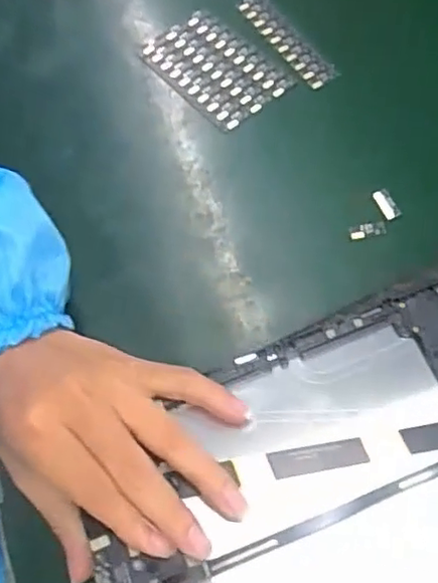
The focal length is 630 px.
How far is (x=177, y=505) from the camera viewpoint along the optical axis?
0.880ft

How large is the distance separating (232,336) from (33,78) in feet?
0.81

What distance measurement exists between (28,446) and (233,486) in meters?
0.09

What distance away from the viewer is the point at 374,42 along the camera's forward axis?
0.45 m

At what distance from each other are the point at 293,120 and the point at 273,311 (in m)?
0.14

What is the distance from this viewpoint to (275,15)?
0.46m

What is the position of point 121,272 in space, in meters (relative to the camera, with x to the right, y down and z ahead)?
(-0.057, -0.010, 0.376)

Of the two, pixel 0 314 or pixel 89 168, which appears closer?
pixel 0 314

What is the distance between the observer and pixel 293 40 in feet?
1.47

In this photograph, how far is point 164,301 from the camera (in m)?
0.37

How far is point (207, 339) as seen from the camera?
1.202 feet

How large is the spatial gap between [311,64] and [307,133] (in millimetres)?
53

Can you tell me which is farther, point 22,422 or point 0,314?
point 0,314

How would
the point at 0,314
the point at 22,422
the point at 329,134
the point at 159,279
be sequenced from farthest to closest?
the point at 329,134, the point at 159,279, the point at 0,314, the point at 22,422

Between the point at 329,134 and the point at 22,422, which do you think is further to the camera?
the point at 329,134

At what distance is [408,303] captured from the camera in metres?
0.32

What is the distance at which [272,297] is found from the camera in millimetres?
367

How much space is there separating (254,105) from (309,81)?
0.140ft

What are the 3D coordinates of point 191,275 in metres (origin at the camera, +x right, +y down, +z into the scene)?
(-0.016, -0.008, 0.375)

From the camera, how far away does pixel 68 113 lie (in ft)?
1.48

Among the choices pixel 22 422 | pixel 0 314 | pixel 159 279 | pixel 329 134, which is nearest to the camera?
pixel 22 422

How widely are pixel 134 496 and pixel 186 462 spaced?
0.03 meters

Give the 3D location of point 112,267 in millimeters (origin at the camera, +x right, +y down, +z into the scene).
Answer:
(-63, -13, 378)
